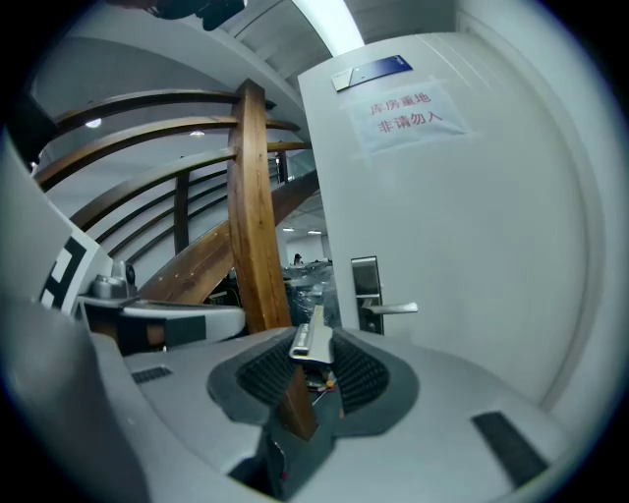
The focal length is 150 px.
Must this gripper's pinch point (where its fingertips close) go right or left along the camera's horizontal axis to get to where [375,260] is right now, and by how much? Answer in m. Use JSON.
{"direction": "right", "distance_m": 0.159}

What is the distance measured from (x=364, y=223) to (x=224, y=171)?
2244 mm

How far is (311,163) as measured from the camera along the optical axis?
2862 millimetres

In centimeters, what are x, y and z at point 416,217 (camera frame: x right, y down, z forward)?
(23.8, -8.2, 31.1)

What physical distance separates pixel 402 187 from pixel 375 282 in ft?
0.819

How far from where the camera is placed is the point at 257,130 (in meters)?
0.603

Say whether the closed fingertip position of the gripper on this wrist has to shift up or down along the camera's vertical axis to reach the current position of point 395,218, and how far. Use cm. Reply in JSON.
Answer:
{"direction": "up", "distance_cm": 13.5}

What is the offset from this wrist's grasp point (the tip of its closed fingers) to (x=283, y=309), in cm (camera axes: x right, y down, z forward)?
(-13.7, 20.4, 51.7)

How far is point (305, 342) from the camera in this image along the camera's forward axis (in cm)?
9.5

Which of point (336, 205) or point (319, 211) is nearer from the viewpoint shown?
point (336, 205)

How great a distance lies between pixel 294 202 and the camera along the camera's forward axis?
1.067 metres

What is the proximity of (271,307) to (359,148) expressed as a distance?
63.3 cm

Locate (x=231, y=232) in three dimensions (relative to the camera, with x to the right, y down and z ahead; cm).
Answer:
(-37.1, -8.5, 59.6)

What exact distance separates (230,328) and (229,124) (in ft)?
2.880

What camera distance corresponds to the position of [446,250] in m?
0.280

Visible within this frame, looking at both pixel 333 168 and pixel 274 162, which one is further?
pixel 274 162

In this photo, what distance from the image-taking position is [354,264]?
0.392 m

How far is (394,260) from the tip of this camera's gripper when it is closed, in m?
0.313

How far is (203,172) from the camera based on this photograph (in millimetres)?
1512

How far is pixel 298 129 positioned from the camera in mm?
1111

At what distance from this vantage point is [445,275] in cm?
28.3

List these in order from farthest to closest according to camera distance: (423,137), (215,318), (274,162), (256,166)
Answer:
(274,162), (256,166), (423,137), (215,318)

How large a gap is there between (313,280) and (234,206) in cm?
72.8

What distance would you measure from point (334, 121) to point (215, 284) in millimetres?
729

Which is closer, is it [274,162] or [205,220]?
[205,220]

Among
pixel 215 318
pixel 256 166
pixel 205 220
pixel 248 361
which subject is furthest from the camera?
pixel 205 220

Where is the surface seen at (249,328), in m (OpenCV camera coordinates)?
(-0.301, 0.345, 0.591)
